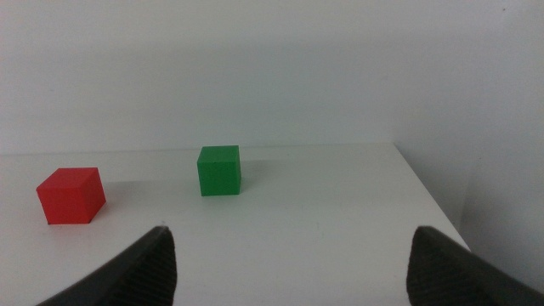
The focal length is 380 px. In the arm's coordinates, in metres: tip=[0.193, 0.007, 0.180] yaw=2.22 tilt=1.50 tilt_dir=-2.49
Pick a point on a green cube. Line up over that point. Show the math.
Green cube: at (219, 171)
Going straight down, the gripper lands: below the picture
Gap right in the picture ≈ -0.077 m
Gap up in the picture ≈ 0.347 m
Picture right, in the arm's axes = (cos(yaw), sin(yaw)) = (cos(2.22), sin(2.22)) = (-0.605, 0.797)
Picture up, in the arm's axes = (-sin(yaw), cos(yaw)) = (-0.797, -0.605)
Move = gap right × picture right + gap up × picture up = -0.077 × (-0.605, 0.797) + 0.347 × (-0.797, -0.605) = (-0.230, -0.271) m
Target = tip + move = (0.193, 0.007) + (-0.230, -0.271) = (-0.037, -0.264) m
Length of the move = √((-0.230)² + (-0.271)²) = 0.355 m
Lined up already (within 0.02 m)? 0.355 ≥ 0.02, so no
